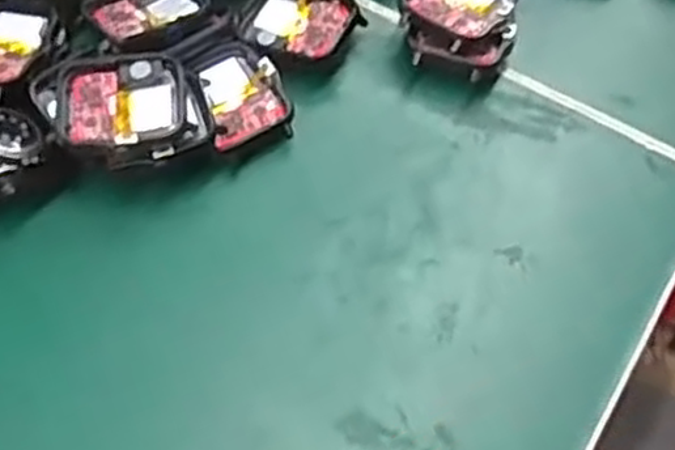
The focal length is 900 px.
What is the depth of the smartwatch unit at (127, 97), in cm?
30.9
